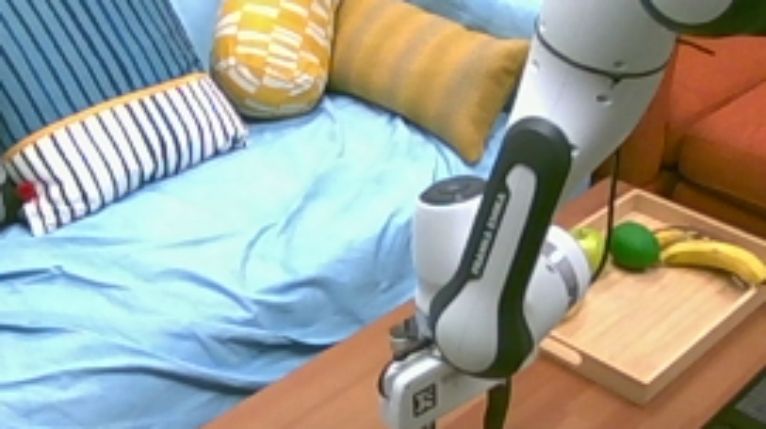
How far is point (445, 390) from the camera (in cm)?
116.4
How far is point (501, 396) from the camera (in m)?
1.241
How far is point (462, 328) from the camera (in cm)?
98.3
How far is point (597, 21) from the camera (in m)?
0.850
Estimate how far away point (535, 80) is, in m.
0.905
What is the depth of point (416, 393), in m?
1.141
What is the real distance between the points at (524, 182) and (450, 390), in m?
0.327
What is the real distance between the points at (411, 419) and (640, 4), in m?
0.494
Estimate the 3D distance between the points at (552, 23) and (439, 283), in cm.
29.6
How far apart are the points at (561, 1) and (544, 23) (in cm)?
3.8
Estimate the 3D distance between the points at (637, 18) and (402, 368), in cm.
43.9
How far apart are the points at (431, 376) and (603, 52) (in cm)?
40.8
